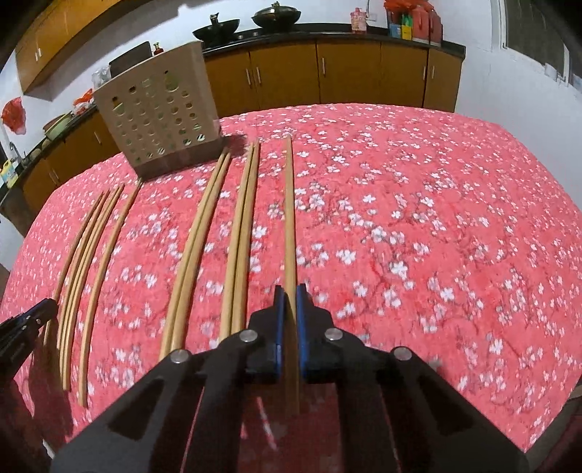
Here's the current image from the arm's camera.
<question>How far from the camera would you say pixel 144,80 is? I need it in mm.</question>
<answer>148</answer>
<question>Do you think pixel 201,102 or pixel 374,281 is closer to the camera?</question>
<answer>pixel 374,281</answer>
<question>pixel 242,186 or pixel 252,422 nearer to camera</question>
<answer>pixel 252,422</answer>
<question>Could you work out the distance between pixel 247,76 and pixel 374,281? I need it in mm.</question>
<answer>1341</answer>
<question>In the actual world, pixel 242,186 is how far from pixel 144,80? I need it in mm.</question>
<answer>162</answer>
